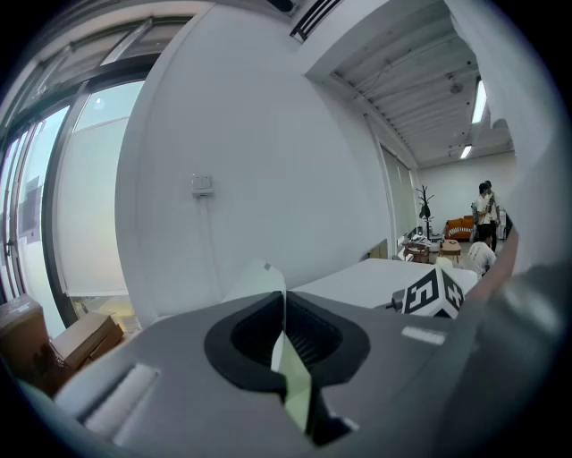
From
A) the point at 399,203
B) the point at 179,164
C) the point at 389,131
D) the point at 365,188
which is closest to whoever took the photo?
the point at 179,164

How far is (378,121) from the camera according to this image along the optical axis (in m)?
1.558

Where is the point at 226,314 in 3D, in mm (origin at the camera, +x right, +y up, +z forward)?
(-33, -53, 67)

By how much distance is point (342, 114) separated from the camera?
42.50 inches

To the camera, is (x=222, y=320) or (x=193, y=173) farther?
(x=193, y=173)

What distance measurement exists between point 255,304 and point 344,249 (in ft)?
3.079

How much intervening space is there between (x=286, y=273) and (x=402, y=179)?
3714 millimetres

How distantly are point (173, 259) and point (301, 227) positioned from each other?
60.8cm

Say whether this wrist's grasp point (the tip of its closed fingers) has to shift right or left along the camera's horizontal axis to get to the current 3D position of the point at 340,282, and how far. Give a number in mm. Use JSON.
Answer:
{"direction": "right", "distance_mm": 249}

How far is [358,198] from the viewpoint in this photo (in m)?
1.034

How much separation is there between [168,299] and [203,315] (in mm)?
577

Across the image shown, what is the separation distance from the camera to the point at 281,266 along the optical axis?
0.645 metres

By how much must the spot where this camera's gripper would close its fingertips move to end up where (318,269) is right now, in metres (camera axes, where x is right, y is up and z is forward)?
(0.202, -0.212, 0.650)

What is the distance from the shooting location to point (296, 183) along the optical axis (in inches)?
28.29

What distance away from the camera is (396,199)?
2072mm

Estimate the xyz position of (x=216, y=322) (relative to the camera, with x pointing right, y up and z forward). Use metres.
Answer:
(-0.035, -0.052, 0.058)

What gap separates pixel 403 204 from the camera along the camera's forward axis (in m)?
2.342

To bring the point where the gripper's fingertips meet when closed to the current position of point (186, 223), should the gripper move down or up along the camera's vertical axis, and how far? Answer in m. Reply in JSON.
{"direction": "up", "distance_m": 0.060}

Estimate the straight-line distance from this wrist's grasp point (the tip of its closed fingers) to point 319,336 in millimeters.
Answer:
49

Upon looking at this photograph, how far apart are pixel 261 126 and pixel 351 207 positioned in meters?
0.834

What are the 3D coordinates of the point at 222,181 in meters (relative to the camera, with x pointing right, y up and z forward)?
(-0.259, 0.189, 0.536)

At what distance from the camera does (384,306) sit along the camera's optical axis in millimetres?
177

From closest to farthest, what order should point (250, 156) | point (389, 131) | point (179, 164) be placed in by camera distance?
point (179, 164) < point (250, 156) < point (389, 131)

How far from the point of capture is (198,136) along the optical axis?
0.480 meters

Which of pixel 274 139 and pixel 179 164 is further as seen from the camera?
pixel 274 139

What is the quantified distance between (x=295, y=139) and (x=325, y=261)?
0.777 meters

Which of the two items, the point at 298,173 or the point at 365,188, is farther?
the point at 365,188
